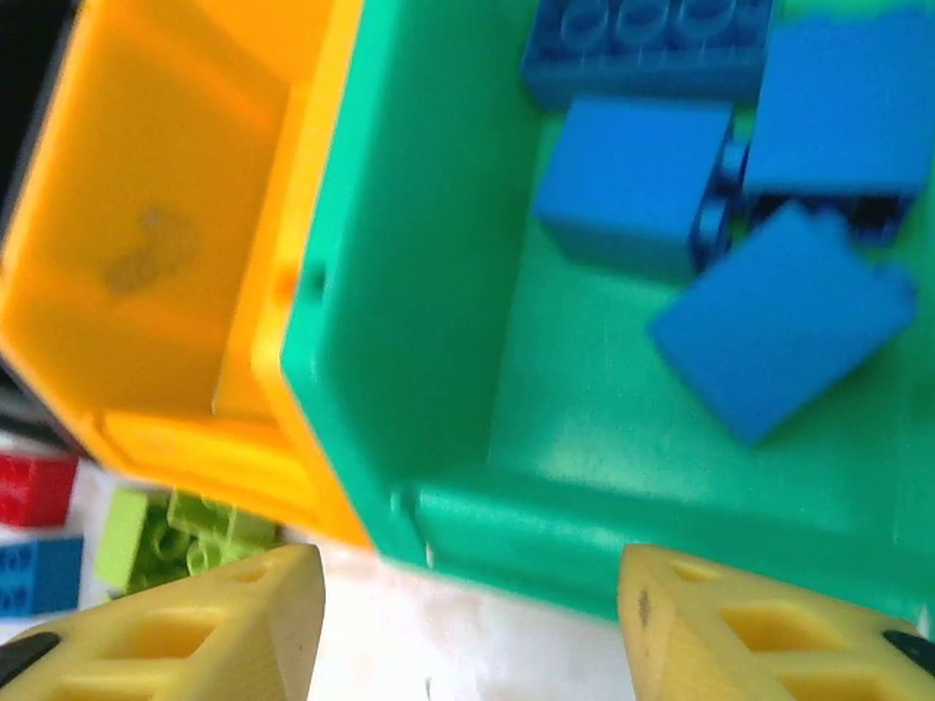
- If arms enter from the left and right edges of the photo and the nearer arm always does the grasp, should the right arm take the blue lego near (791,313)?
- yes
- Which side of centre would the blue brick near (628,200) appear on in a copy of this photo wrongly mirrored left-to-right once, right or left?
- left
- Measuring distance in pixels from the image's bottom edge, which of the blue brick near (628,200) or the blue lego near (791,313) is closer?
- the blue lego
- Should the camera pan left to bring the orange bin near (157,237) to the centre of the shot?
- yes
